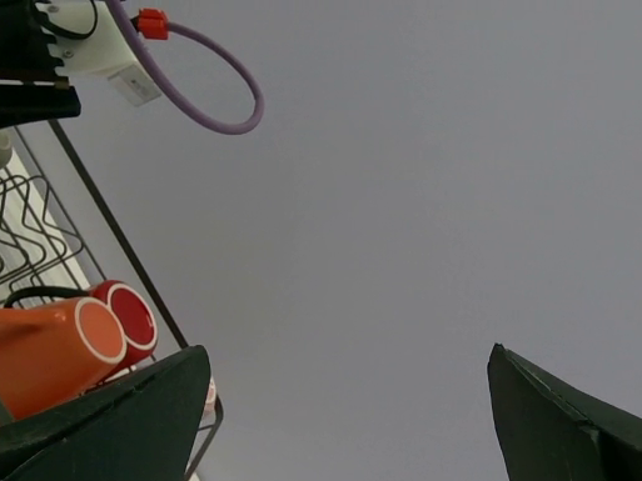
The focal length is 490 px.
Question: What's the distance between the gripper's fingertips and the orange mug at column 41, row 355? Reply in plain English.
Answer: Distance is 0.31 m.

